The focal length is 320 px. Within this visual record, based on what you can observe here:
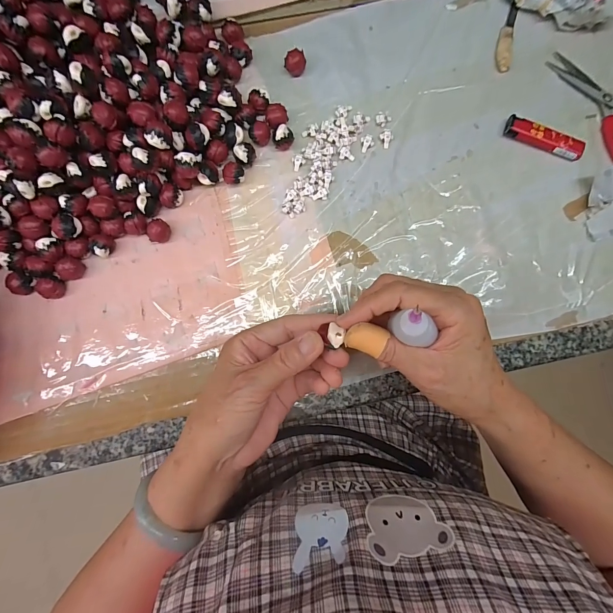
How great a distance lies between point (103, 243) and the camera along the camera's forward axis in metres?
0.272

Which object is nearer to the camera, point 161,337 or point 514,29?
point 161,337

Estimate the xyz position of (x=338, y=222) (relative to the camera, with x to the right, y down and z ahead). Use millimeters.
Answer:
(30, -79, 300)

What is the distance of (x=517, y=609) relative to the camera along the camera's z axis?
0.160 meters

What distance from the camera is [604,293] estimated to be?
0.305 meters

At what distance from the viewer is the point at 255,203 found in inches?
11.72

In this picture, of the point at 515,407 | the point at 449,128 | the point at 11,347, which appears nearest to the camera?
the point at 515,407

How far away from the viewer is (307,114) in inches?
12.15

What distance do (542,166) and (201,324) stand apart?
35.8 centimetres

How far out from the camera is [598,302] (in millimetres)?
306

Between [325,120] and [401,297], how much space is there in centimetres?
20.9

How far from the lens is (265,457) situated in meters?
0.324

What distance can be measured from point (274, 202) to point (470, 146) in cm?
19.9

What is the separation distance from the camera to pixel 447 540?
18.5 centimetres

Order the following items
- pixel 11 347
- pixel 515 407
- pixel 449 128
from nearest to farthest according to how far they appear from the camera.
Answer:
pixel 515 407
pixel 11 347
pixel 449 128

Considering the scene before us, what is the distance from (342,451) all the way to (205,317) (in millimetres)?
183

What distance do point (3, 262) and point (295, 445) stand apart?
12.23 inches

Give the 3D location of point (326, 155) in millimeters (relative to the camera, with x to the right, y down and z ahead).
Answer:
(19, -142, 301)

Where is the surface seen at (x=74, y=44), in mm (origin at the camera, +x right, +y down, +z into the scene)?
(-188, -212, 258)

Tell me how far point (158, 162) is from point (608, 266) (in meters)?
0.421

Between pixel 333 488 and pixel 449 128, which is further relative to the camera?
pixel 449 128

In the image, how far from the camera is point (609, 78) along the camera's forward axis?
0.331m
